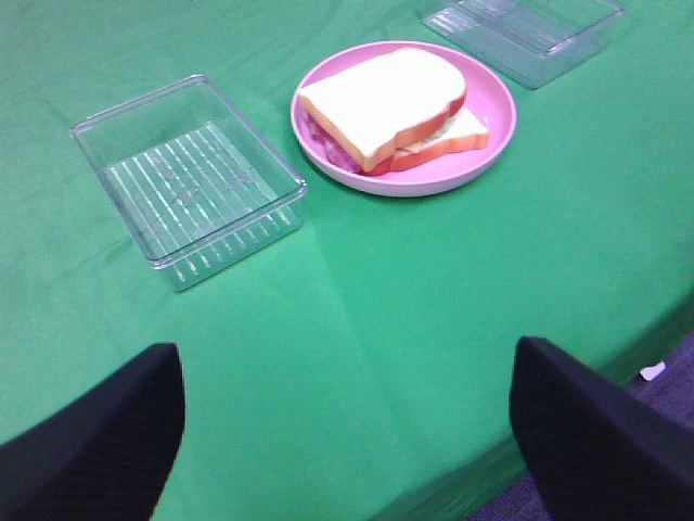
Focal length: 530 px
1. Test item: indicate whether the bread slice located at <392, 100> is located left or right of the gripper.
Right.
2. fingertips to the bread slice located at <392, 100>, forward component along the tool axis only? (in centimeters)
40.9 centimeters.
